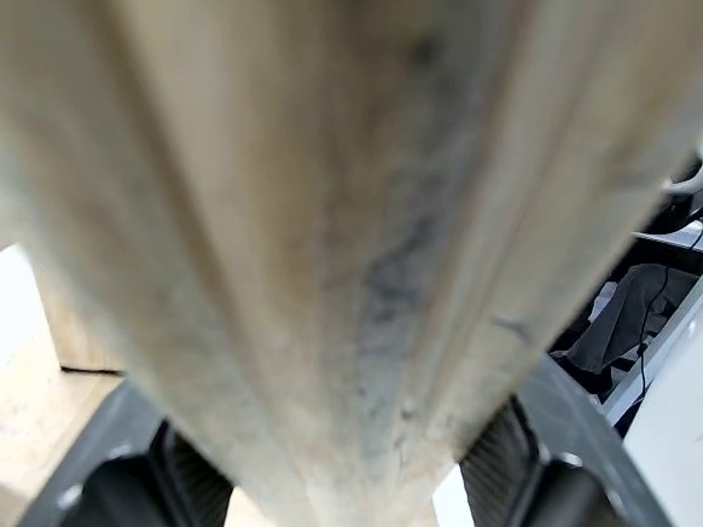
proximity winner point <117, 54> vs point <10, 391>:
point <117, 54>
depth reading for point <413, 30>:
37 millimeters
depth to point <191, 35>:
38 millimeters
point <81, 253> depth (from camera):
46 millimeters
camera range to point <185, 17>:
38 millimeters
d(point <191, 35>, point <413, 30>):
22 millimeters
